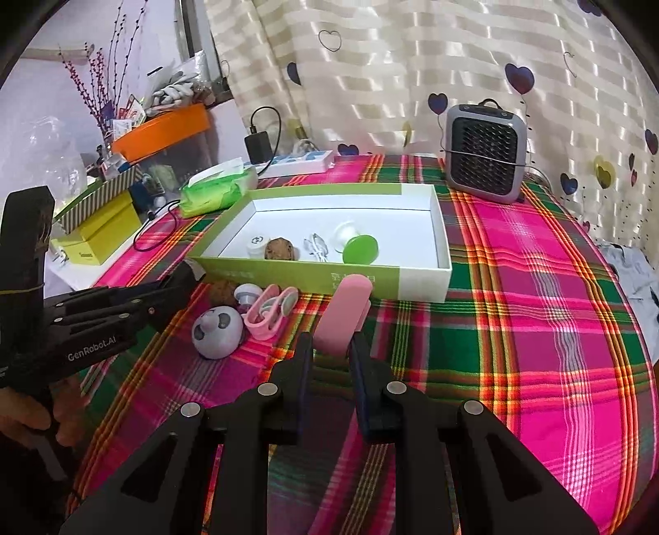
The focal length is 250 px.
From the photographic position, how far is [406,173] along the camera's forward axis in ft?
1.319

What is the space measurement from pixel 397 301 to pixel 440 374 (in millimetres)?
68

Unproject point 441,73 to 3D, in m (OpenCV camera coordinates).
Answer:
(0.205, -0.366, 0.313)

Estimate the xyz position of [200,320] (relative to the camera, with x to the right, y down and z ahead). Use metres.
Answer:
(-0.100, 0.035, 0.178)

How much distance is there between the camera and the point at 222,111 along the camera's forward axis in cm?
51.8

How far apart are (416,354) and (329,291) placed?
8.5cm

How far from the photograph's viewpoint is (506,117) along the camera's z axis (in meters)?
0.210

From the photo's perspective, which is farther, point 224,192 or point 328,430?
point 224,192

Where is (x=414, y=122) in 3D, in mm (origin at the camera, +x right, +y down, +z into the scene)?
(168, -298, 406)

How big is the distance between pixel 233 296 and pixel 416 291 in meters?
0.147

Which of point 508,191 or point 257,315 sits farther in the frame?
point 508,191

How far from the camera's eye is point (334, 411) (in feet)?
0.446

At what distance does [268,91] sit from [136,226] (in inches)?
16.28

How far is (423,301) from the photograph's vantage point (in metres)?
0.186

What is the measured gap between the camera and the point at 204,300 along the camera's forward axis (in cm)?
22.7

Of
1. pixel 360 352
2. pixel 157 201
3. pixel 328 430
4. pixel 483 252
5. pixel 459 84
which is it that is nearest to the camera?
pixel 360 352

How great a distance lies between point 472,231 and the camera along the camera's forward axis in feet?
0.807

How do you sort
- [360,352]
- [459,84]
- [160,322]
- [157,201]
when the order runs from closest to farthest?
[360,352] → [160,322] → [459,84] → [157,201]

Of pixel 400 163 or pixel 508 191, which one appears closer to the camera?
pixel 508 191

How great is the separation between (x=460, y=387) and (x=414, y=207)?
217mm

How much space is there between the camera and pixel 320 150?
52.7cm

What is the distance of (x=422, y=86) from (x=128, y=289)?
1.713 ft

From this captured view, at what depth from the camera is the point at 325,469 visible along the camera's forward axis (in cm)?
10.9
